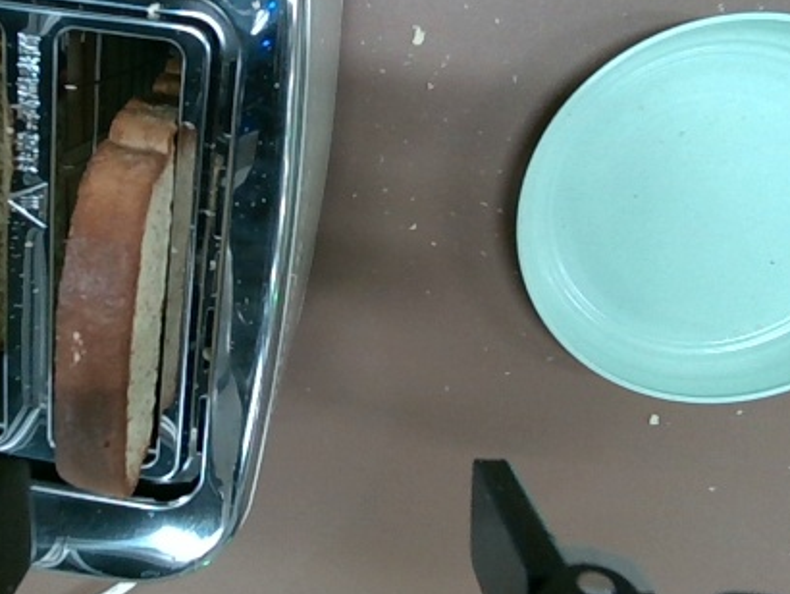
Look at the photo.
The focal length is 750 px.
If you stood in front of the camera looking at it, would the pale mint-green plate at pixel <715, 203> be on your right?
no
Ignoring the half of the frame that the pale mint-green plate at pixel <715, 203> is in, which half remains to look at, left or right?
left
